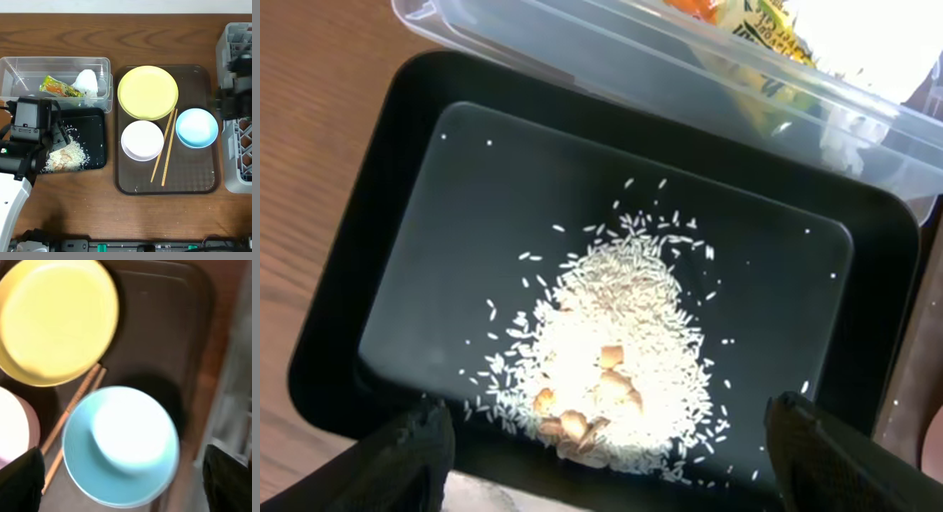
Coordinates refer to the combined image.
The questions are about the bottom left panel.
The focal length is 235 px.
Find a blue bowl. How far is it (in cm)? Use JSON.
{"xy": [121, 443], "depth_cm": 27.8}
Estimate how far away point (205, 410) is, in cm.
26.9
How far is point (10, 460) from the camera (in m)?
0.30
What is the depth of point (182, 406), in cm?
27.3
